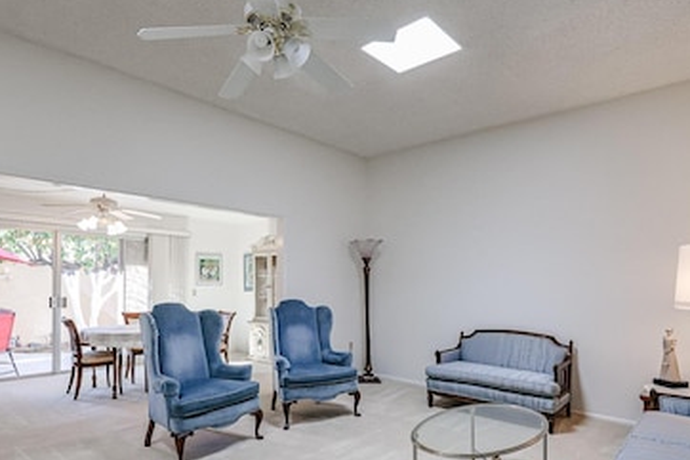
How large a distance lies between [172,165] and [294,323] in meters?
1.92

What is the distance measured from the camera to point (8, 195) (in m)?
5.86

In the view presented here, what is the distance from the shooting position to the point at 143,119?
4.11m

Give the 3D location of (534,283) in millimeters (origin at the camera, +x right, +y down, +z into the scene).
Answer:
(1983, 608, 4691)

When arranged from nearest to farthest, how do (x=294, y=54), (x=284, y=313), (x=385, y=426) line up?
1. (x=294, y=54)
2. (x=385, y=426)
3. (x=284, y=313)

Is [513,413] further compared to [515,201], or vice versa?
[515,201]

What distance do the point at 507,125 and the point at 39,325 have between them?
266 inches

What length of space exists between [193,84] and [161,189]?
98 centimetres

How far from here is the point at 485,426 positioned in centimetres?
356

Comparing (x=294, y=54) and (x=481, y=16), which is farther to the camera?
(x=481, y=16)

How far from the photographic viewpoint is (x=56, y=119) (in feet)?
11.8

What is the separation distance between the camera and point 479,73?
394 cm

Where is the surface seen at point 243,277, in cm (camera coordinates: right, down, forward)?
(-199, 100, 856)

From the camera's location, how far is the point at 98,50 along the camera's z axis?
364 centimetres

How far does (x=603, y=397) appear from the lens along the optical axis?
412 cm

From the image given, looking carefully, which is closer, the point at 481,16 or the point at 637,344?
the point at 481,16

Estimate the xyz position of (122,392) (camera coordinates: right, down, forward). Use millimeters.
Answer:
(-2672, 1980, 5075)

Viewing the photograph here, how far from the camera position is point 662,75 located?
156 inches

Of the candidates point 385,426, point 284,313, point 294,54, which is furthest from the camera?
point 284,313

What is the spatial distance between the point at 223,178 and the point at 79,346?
2582 millimetres

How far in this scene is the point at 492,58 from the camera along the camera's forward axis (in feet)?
12.1

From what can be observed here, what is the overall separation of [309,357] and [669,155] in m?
3.77

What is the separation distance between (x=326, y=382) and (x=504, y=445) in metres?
1.72
